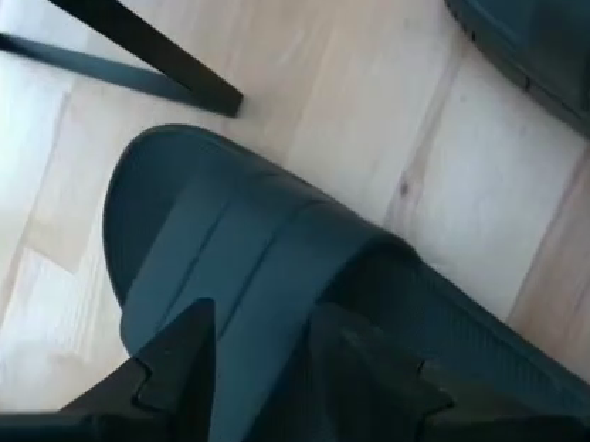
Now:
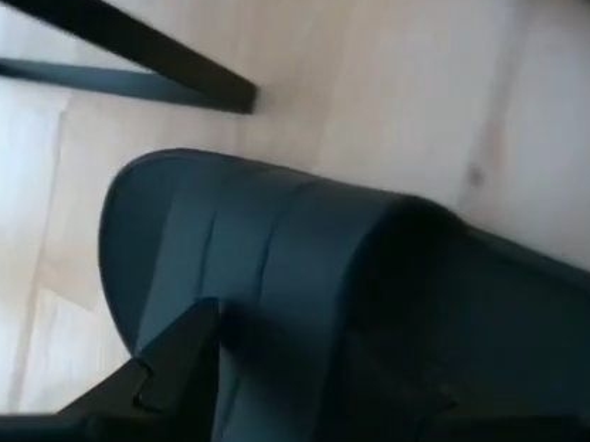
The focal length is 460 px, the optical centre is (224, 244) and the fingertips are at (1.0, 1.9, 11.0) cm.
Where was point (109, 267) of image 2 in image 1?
[112, 226]
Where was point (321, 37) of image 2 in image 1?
[300, 61]
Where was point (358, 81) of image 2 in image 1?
[325, 101]
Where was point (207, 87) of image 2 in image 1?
[201, 89]
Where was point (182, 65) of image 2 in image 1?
[180, 66]
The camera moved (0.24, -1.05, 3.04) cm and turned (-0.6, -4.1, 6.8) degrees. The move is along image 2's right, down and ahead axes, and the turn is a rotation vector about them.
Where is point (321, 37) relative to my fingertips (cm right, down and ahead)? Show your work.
In image 1: (300, 61)
Lens distortion: small
With the camera's turn undone = (300, 61) rotated by (0.6, 4.1, -6.8) degrees = (312, 43)
Shift in x = 312 − 321 = -9 px, too small to triangulate
Depth ≈ 15.6 cm
Right of the camera = (x − centre x) × depth ÷ focal length = (321 − 224) × 15.6 ÷ 460 = 3.3 cm
Down from the camera = (y − centre y) × depth ÷ focal length = (37 − 244) × 15.6 ÷ 460 = -7.0 cm
Offset = (right, down, depth) − fingertips = (3.3, -7.0, 15.6) − (1.0, 1.9, 11.0) = (2.3, -8.9, 4.6) cm
Between the fingers? no
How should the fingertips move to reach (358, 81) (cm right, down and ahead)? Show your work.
In image 1: (325, 101)
Lens distortion: small
With the camera's turn undone = (325, 101) rotated by (0.6, 4.1, -6.8) degrees = (342, 80)
Shift in x = 342 − 358 = -16 px
Pixels from centre = 342 − 224 = 118 px
Depth = (focal length × move right − pixels from centre × move ahead) ÷ shift = (460 × 0.24 − 118 × 3.04) ÷ (-16) = (110.4 − 358.72) ÷ (-16) = -248.32 ÷ (-16) = 15.5 cm
Right of the camera = (x − centre x) × depth ÷ focal length = (358 − 224) × 15.5 ÷ 460 = 4.5 cm
Down from the camera = (y − centre y) × depth ÷ focal length = (81 − 244) × 15.5 ÷ 460 = -5.5 cm
Offset = (right, down, depth) − fingertips = (4.5, -5.5, 15.5) − (1.0, 1.9, 11.0) = (3.5, -7.4, 4.5) cm
Between the fingers? no
